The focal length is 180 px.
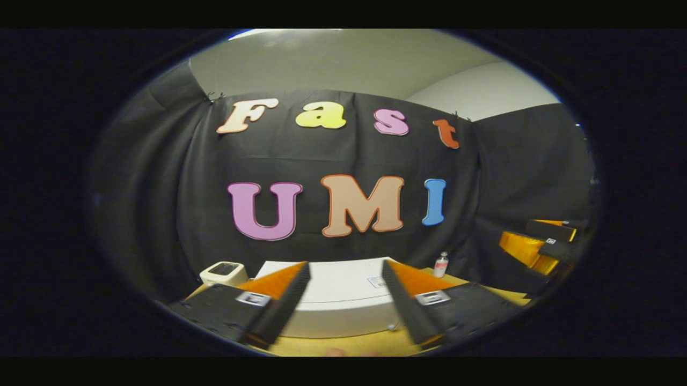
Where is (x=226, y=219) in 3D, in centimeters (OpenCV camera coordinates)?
(-48.4, 11.3, 57.9)

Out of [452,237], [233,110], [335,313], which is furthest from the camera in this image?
[452,237]

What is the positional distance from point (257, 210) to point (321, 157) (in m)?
0.362

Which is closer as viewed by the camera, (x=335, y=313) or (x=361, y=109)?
(x=335, y=313)

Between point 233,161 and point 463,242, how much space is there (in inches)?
50.69

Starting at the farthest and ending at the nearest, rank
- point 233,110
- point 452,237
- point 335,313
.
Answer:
point 452,237
point 233,110
point 335,313

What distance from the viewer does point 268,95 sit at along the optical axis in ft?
2.191

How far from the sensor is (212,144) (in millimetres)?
580

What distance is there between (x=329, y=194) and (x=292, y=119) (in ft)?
1.400

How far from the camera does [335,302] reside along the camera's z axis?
286 millimetres

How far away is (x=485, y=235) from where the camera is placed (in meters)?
0.761

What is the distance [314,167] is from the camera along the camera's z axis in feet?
2.261

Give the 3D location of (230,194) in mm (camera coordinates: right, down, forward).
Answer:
(-465, -5, 594)

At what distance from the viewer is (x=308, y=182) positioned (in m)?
0.675

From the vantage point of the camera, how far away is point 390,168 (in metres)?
0.765

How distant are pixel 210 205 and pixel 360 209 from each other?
2.138ft

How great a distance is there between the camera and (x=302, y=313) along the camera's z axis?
0.248 metres

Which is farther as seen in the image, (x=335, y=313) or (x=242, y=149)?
(x=242, y=149)

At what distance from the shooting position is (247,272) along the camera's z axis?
58.0cm

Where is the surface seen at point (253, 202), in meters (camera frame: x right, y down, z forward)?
(-0.358, 0.034, 0.613)

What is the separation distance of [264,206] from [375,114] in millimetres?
710

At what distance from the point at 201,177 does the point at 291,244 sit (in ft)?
1.722
